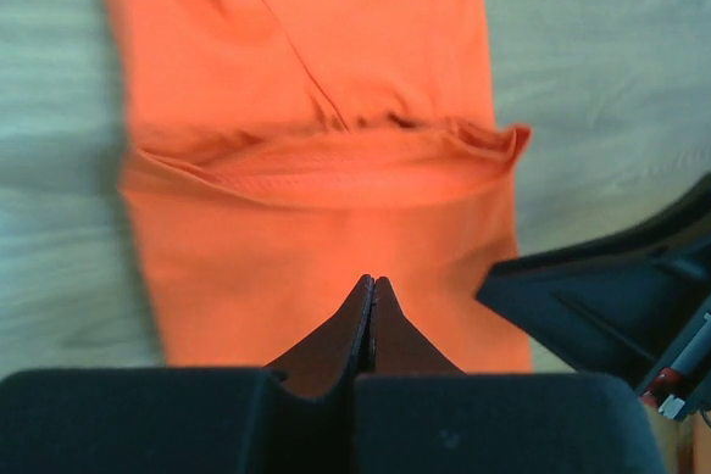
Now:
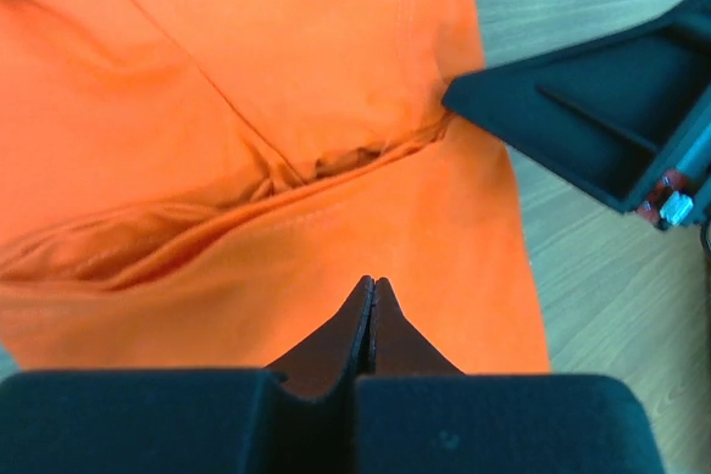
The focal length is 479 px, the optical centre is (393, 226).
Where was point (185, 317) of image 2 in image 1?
[251, 212]
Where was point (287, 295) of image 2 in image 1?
[325, 215]
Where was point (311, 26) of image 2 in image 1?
[365, 20]
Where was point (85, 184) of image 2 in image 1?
[196, 99]
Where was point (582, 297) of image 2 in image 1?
hidden
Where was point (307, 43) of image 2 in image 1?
[361, 32]
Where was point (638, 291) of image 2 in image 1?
hidden
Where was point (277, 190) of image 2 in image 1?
[328, 134]
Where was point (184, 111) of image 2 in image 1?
[270, 62]
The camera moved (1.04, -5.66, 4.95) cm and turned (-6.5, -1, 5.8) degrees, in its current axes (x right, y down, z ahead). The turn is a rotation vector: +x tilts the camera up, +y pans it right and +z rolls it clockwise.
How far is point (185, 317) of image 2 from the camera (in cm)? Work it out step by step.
Same point in image 1: (251, 212)
Lens distortion: small
Without the rotation = (251, 212) rotated by (6.5, 1, -5.8) degrees = (255, 172)
Disparity in y = 172 − 317 = -145 px
Pixels from centre = 172 − 226 = -54 px
Depth = (focal length × move down − pixels from centre × move ahead) ÷ disparity = (479 × (-5.66) − (-54) × 4.95) ÷ (-145) = (-2711.14 − (-267.3)) ÷ (-145) = -2443.84 ÷ (-145) = 16.9 cm
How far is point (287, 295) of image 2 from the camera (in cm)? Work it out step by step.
Same point in image 1: (325, 215)
Lens distortion: small
Without the rotation = (325, 215) rotated by (6.5, 1, -5.8) degrees = (329, 167)
Disparity in y = 167 − 295 = -128 px
Pixels from centre = 167 − 226 = -59 px
Depth = (focal length × move down − pixels from centre × move ahead) ÷ disparity = (479 × (-5.66) − (-59) × 4.95) ÷ (-128) = (-2711.14 − (-292.05)) ÷ (-128) = -2419.09 ÷ (-128) = 18.9 cm
